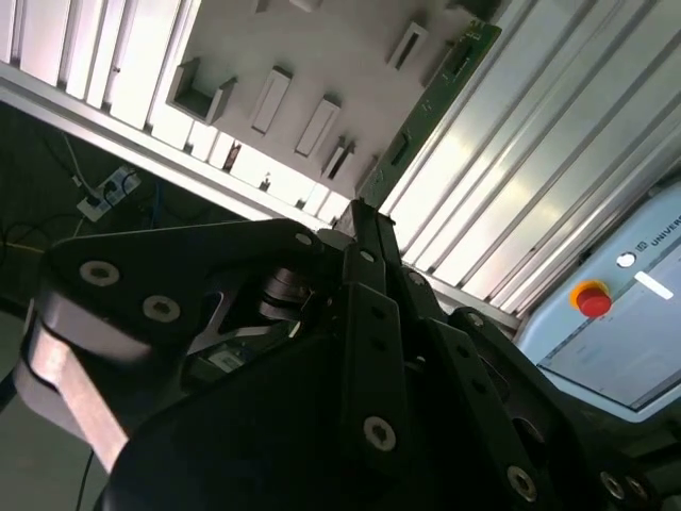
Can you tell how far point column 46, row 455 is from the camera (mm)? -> 1474 mm.
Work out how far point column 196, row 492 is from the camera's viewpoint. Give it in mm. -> 53 mm.
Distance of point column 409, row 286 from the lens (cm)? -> 12.6 cm.
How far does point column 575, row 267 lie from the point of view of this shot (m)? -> 0.447 m.
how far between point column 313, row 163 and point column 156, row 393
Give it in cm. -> 34.0 cm.
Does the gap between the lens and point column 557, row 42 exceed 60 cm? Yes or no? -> No.
